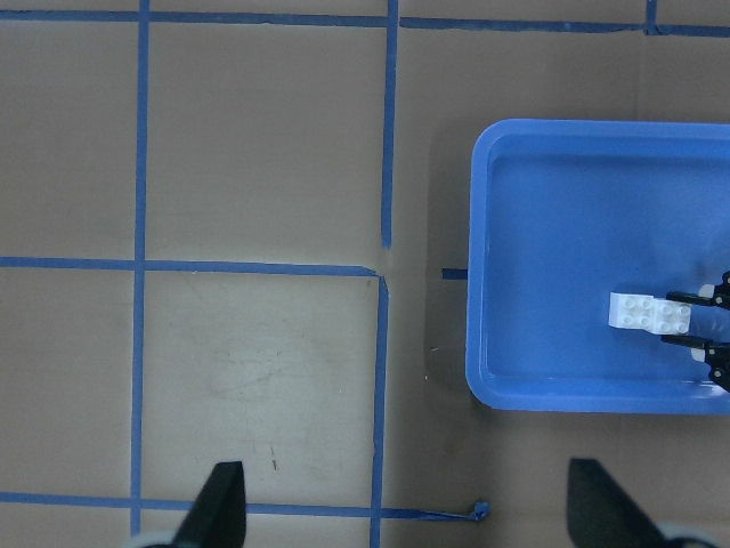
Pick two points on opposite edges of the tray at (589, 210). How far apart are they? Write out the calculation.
Real size ≈ 25.3 cm
Edges: (597, 410), (603, 122)
Size in pixels = √((603 - 597)² + (410 - 122)²) = 288 px
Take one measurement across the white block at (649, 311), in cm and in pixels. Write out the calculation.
Real size ≈ 3.1 cm
Edges: (646, 330), (652, 296)
Size in pixels = √((652 - 646)² + (330 - 296)²) = 35 px
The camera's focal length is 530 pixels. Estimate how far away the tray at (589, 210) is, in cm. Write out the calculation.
Distance = focal length · real size / size in pixels = 530 · 25.3 / 288 = 46.6 cm
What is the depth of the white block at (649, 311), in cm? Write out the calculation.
Distance = focal length · real size / size in pixels = 530 · 3.1 / 35 = 46.9 cm
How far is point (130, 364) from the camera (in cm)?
52.7
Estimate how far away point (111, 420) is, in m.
0.54
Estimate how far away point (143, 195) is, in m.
0.51
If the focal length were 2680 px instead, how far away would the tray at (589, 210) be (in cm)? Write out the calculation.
Distance = focal length · real size / size in pixels = 2680 · 25.3 / 288 = 235.4 cm
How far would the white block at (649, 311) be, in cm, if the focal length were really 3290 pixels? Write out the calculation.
Distance = focal length · real size / size in pixels = 3290 · 3.1 / 35 = 291.4 cm
